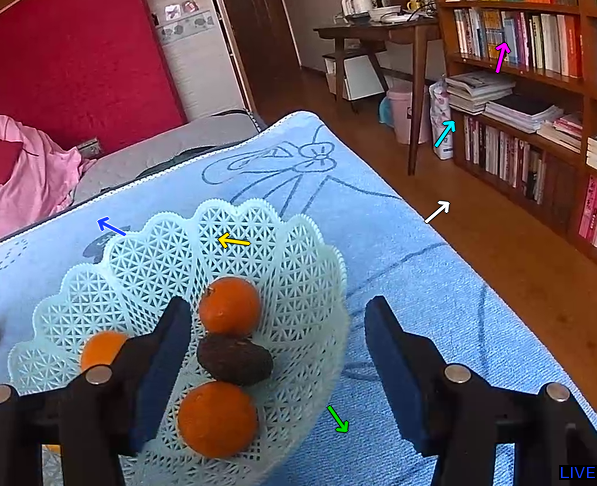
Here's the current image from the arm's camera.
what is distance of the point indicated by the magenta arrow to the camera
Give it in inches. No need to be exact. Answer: Approx. 43 in.
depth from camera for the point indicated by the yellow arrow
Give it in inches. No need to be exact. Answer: Approx. 10 in.
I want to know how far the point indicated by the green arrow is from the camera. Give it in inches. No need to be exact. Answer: Approx. 6 in.
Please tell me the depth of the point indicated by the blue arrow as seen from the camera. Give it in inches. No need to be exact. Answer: Approx. 16 in.
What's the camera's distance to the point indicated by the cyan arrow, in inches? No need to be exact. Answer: Approx. 64 in.
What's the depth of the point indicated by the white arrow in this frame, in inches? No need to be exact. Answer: Approx. 58 in.
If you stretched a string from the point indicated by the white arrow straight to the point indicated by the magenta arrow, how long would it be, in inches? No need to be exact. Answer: Approx. 29 in.
